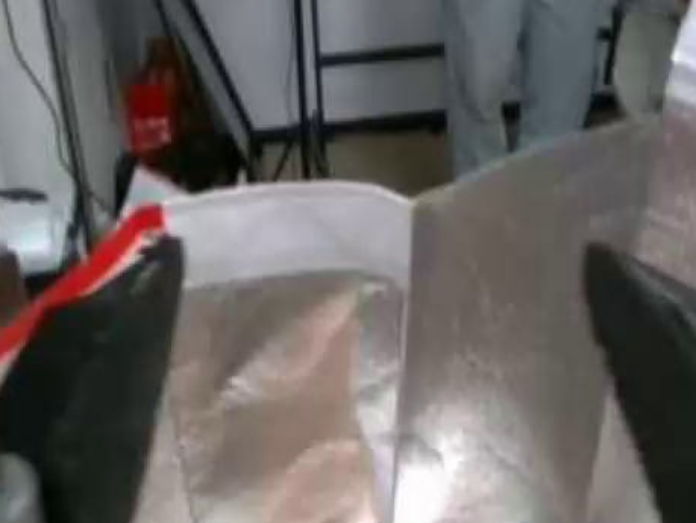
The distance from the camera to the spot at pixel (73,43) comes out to 182 cm.
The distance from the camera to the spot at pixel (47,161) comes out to 168 cm.
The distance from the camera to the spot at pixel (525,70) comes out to 204 cm.
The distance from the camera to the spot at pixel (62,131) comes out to 173 cm.
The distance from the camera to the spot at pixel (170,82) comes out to 259 cm.
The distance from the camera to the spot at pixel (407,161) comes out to 278 cm.
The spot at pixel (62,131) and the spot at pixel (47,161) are 8 cm apart.
